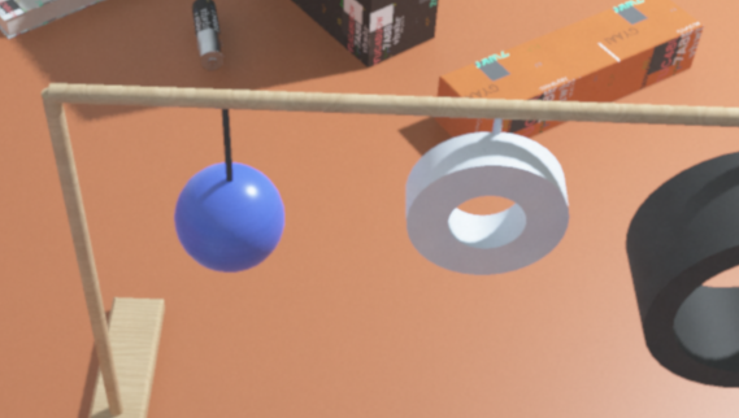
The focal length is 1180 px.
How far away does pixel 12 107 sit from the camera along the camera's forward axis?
32.02 inches

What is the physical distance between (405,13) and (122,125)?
0.216 metres

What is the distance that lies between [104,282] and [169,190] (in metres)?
0.085

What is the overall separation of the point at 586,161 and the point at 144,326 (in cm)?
31.9

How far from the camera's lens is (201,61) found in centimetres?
84.0

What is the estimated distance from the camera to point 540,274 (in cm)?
72.7

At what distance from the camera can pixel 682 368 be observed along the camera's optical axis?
0.513 meters

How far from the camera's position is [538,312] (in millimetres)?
707

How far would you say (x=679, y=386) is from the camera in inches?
26.53

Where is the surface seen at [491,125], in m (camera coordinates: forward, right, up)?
(0.776, 0.080, 0.055)

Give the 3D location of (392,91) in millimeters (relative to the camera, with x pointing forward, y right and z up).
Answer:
(840, 17, 84)

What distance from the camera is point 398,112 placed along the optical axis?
46.8cm

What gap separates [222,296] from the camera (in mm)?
704

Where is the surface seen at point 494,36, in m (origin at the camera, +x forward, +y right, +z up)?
(0.888, 0.093, 0.129)

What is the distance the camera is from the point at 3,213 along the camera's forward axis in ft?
2.439
